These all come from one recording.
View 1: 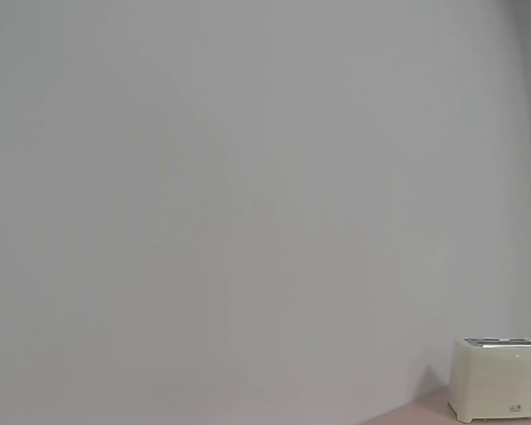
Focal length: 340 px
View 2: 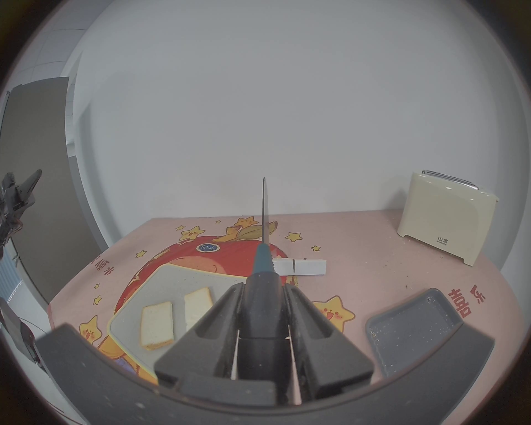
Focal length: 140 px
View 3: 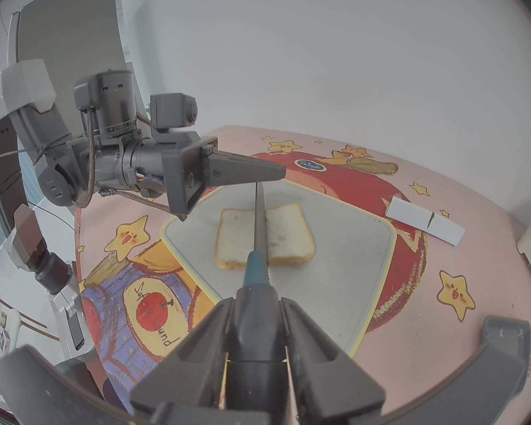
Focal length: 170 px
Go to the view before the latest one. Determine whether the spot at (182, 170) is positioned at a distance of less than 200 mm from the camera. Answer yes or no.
No.
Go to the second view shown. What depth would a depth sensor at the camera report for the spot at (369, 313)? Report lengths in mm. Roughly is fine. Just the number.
148
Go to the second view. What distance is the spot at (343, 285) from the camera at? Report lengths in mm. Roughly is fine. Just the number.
202
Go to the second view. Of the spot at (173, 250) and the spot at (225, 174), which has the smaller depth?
spot at (173, 250)
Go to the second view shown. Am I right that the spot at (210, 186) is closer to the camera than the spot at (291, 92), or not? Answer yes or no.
No.
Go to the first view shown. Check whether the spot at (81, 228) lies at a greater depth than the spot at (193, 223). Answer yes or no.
No.
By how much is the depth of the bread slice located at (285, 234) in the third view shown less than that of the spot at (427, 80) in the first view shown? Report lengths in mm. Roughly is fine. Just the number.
676
